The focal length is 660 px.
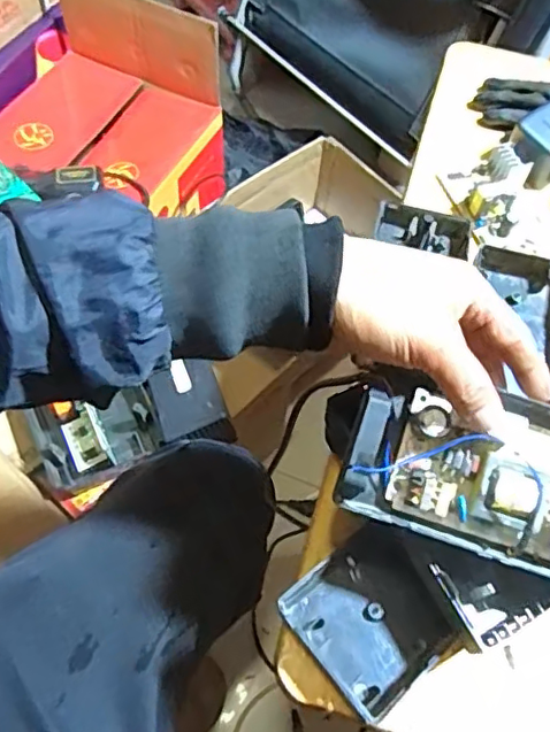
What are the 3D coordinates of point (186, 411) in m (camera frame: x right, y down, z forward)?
(-0.091, 0.047, 0.699)

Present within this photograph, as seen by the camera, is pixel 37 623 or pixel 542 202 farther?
pixel 542 202

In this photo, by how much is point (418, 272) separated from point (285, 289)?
0.229 feet

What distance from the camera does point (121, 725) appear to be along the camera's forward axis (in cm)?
48.2

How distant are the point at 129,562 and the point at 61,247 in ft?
0.972

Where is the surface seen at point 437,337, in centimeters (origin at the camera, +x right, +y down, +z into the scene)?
(8.1, -1.5, 32.2)

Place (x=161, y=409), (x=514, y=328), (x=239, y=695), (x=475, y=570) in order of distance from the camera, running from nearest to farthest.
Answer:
1. (x=514, y=328)
2. (x=475, y=570)
3. (x=161, y=409)
4. (x=239, y=695)

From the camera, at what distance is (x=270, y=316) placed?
327 mm

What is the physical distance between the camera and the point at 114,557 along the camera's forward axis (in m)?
0.513

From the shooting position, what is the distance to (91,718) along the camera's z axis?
0.477 m

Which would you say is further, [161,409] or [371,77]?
[371,77]

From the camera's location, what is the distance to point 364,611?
41.5 cm

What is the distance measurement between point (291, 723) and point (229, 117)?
3.567 ft

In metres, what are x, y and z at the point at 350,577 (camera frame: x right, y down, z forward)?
(0.049, 0.134, 0.426)

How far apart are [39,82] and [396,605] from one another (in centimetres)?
95.3

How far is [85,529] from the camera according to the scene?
53.3 cm

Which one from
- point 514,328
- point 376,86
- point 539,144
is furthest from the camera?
point 376,86

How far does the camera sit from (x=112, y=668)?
0.491m

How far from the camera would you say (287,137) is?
1296 millimetres

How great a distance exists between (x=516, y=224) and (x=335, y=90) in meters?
0.710

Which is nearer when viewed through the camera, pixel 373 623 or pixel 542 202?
pixel 373 623

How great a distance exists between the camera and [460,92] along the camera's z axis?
26.07 inches

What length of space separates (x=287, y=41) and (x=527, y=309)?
867mm
